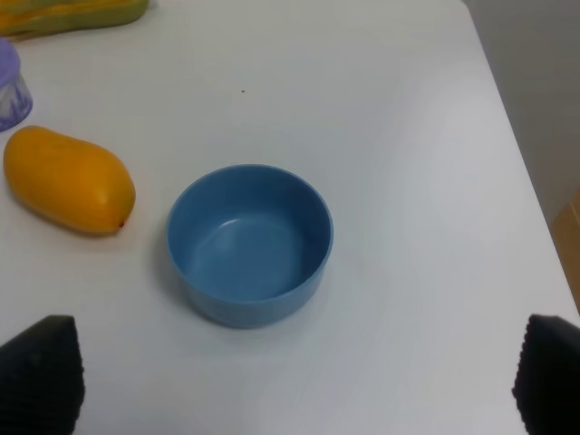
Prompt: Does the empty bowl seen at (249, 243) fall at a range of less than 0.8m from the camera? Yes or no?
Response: yes

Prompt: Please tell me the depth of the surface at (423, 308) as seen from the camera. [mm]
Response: 413mm

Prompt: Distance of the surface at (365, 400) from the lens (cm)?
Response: 36.9cm

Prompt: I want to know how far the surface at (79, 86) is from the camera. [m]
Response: 0.534m

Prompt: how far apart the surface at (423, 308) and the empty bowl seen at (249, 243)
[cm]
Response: 14.1cm

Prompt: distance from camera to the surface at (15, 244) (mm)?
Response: 426mm

